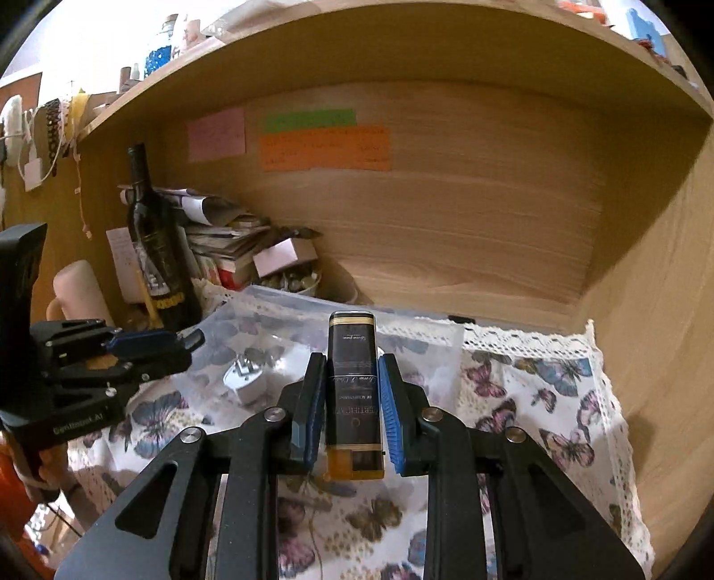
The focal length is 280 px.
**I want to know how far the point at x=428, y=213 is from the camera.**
From the lens, the point at x=428, y=213 is about 357 mm away.

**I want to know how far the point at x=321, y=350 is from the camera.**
From the lens, the point at x=321, y=350 is about 338 mm away.

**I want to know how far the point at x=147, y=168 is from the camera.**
From the lens, the point at x=147, y=168 is about 278 mm away.

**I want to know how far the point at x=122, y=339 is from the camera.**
From the lens, the point at x=122, y=339 is about 143 mm away.

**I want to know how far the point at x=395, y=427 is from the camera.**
From the lens, the point at x=395, y=427 is about 76 mm away.

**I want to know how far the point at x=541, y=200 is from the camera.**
From the lens, the point at x=541, y=200 is about 286 mm away.

